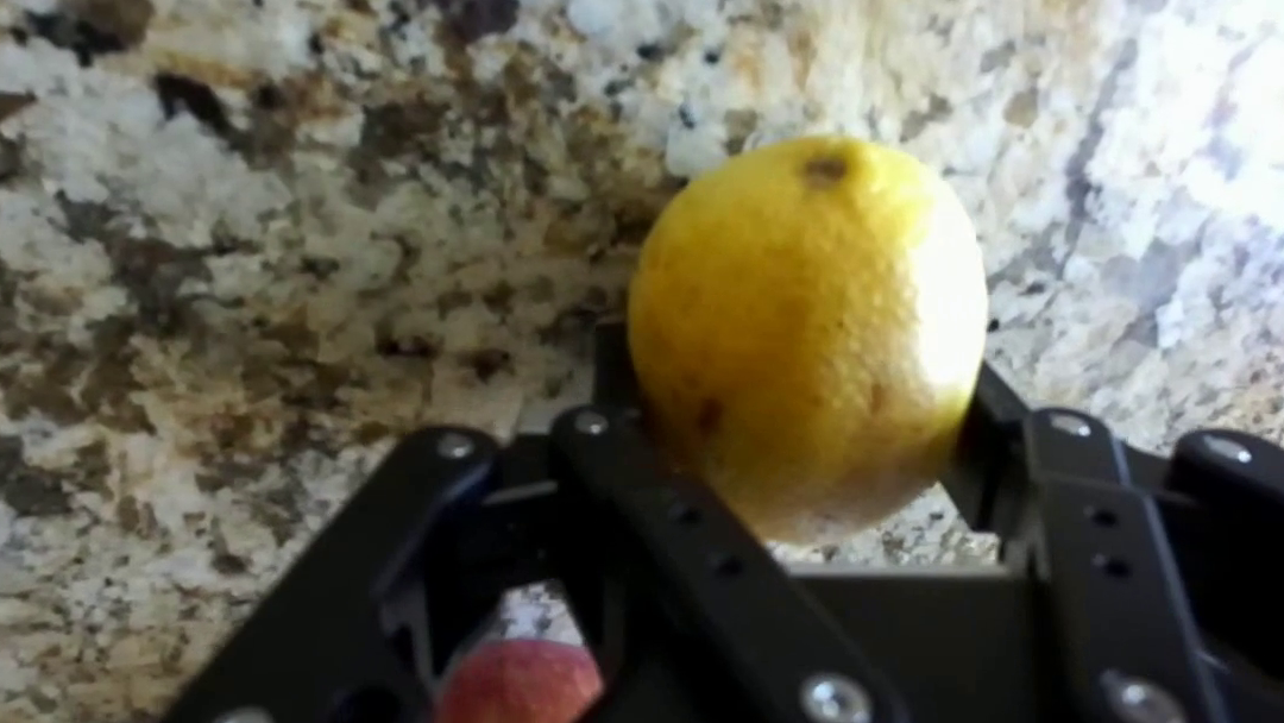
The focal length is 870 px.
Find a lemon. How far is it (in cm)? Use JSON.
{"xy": [807, 314], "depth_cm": 12.4}
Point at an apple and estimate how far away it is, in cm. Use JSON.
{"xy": [522, 686], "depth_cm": 16.5}
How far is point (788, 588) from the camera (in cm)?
8.3
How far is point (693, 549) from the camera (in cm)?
9.0
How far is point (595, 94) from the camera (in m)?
0.153
